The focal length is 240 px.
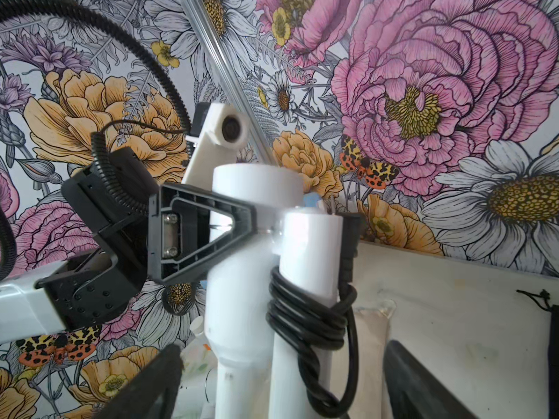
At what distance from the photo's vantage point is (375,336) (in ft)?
1.423

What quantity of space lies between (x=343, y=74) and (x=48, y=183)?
671mm

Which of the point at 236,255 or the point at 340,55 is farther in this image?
the point at 340,55

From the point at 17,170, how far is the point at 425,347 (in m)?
0.846

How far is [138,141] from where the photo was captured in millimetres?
605

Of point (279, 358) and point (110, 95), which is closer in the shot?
point (279, 358)

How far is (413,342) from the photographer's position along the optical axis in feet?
1.297

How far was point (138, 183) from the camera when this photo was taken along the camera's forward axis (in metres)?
0.232

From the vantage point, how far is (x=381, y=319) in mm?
457

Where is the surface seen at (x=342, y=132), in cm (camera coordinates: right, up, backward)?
(15.0, 16.8, -56.5)

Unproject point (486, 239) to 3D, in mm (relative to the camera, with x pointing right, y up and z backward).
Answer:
(403, -55, -453)

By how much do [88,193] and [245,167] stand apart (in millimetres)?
176

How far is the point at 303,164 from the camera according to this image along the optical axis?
0.725 meters

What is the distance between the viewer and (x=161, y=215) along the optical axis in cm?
17.1

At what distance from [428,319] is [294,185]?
0.420 metres

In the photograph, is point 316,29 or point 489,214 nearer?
point 489,214

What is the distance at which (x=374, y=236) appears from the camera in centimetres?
66.5
